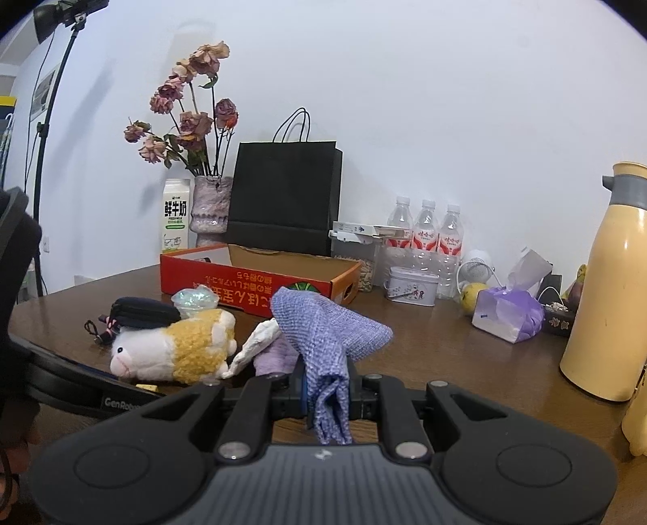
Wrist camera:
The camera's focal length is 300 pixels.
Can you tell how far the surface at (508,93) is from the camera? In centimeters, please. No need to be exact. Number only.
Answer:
55
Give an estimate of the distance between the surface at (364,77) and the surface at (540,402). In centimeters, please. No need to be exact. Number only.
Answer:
80
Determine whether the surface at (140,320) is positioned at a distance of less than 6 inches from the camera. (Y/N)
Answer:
N
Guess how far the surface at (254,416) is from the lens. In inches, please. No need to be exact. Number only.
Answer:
3
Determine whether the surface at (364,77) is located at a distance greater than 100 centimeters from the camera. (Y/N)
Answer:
N
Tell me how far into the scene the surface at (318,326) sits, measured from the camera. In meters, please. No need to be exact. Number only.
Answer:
0.13
